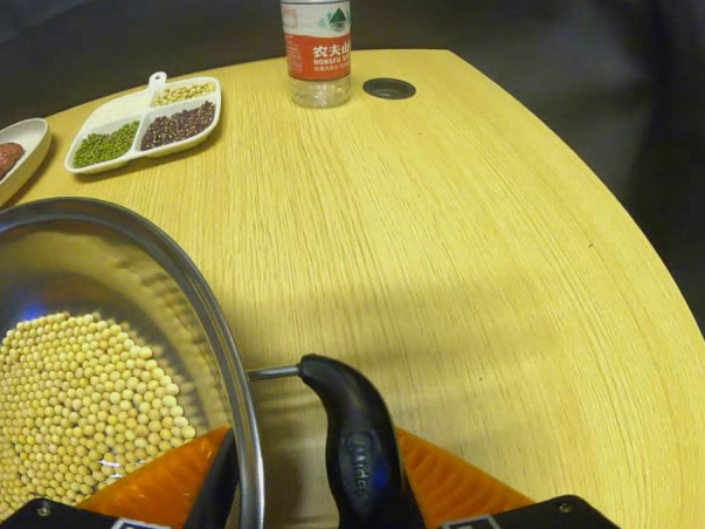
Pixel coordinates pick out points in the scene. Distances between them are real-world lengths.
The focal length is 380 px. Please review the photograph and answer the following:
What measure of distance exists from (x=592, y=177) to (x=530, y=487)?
28.3cm

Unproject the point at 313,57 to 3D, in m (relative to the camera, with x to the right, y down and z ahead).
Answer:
(-0.027, -0.208, 0.286)

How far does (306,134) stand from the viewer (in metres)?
0.302

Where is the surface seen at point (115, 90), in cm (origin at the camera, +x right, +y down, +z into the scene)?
(-31.9, -28.5, 39.5)

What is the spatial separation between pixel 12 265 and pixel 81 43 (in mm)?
386

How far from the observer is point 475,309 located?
0.197 meters

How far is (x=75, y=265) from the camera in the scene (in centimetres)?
17.1

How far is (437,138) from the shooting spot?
0.300 m

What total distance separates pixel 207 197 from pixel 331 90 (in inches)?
6.66

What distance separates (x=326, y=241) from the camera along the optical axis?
8.91 inches

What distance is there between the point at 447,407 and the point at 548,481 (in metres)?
0.072

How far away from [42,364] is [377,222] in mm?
235

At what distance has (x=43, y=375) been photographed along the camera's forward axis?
0.515 feet

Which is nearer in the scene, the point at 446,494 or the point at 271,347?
the point at 446,494

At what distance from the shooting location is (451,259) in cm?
21.9

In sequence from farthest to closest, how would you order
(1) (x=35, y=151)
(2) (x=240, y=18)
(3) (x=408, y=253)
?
(2) (x=240, y=18)
(1) (x=35, y=151)
(3) (x=408, y=253)

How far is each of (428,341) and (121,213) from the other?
6.57 inches

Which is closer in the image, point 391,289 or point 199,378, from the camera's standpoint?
point 199,378

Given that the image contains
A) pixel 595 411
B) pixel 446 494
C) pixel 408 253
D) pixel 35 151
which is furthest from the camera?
pixel 35 151

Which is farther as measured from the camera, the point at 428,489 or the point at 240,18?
the point at 240,18

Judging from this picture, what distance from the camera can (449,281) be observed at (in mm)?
209

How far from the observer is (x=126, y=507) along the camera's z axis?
0.067 metres

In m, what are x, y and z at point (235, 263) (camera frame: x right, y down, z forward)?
(-0.069, -0.001, 0.215)
